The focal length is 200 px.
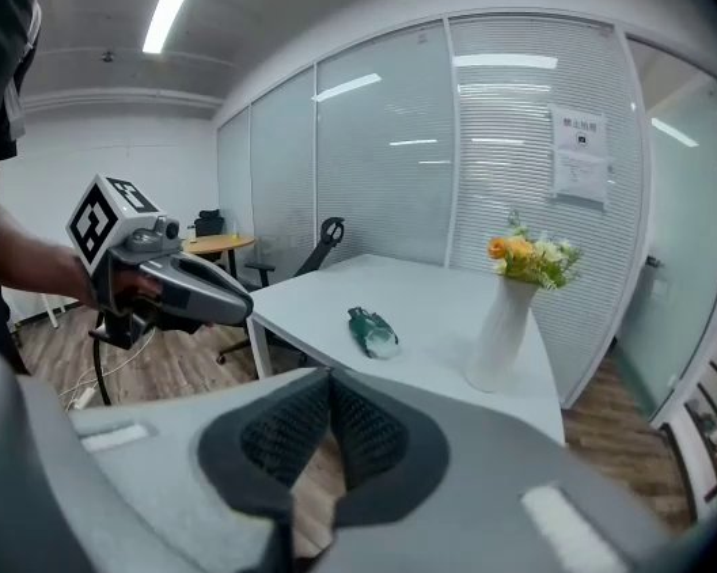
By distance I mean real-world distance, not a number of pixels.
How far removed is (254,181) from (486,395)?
8.788 feet

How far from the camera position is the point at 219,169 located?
96.74 inches

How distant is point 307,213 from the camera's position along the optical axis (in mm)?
1747

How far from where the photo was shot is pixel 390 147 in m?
1.193

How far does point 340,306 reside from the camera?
0.725 metres

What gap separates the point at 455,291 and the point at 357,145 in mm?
1204

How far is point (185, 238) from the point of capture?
247.4 cm

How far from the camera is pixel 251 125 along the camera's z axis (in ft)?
5.884

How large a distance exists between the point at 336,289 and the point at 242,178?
2.371 metres

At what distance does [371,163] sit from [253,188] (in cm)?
160.7

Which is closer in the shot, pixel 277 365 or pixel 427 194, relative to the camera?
pixel 427 194

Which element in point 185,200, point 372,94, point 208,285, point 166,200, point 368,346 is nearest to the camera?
point 208,285

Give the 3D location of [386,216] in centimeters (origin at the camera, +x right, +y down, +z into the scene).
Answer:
(20.1, -48.5, 137.4)

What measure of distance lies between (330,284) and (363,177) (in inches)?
36.32

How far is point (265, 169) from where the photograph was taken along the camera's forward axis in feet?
6.170

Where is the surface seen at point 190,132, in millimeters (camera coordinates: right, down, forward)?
(-2515, -2348, 1986)

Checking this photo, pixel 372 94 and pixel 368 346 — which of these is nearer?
pixel 368 346

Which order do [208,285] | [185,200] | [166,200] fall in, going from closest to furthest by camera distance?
[208,285] < [166,200] < [185,200]

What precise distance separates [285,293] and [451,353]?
62.2cm

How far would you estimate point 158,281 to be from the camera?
117 mm

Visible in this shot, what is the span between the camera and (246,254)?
2.565 meters

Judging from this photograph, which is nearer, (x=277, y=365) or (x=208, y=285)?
(x=208, y=285)

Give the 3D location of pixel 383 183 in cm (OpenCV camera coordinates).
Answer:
(18.5, -70.1, 130.6)
